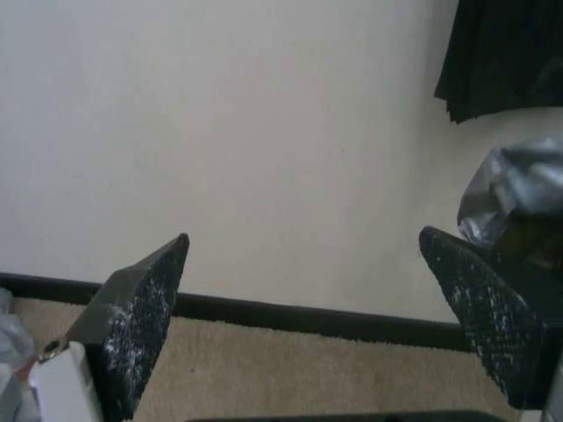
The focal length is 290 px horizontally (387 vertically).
### What's the spatial distance between the spot at pixel (224, 263) and the spot at pixel (366, 267)? Give it in centimeters. A rough figure will do.
30 cm.

### Which one is more distant from the lens: the spot at pixel (237, 28) or the spot at pixel (366, 267)?
The spot at pixel (366, 267).

### I want to know how far the spot at pixel (227, 315) is from the camera. Give it in centimeters. A rough figure will do.
67 cm.

### the spot at pixel (32, 184) or the spot at pixel (156, 80) nearer to camera
The spot at pixel (156, 80).

### How far into the scene is the spot at pixel (228, 145), counting from the camera? Give it in centimeters. A rough figure will do.
52 cm.

### How far from the spot at pixel (228, 145) is the spot at pixel (237, 28)? Give it in centimeters. A rough figure will do.
15 cm.

### Compute the norm of the vector from the spot at pixel (32, 184) to the spot at pixel (227, 315). Give it in centimeters. A rough figure will do.
47 cm.

